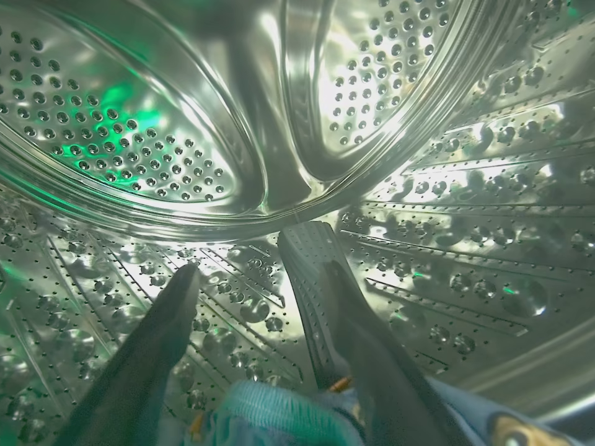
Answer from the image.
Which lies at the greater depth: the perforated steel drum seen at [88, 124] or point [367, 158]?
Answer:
point [367, 158]
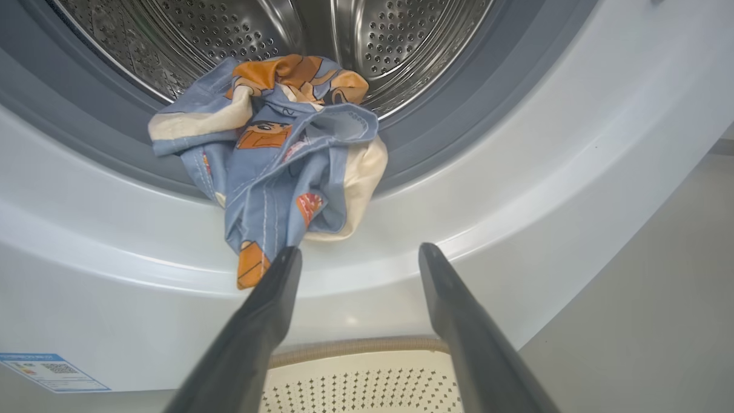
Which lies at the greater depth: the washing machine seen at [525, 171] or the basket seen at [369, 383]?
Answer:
basket
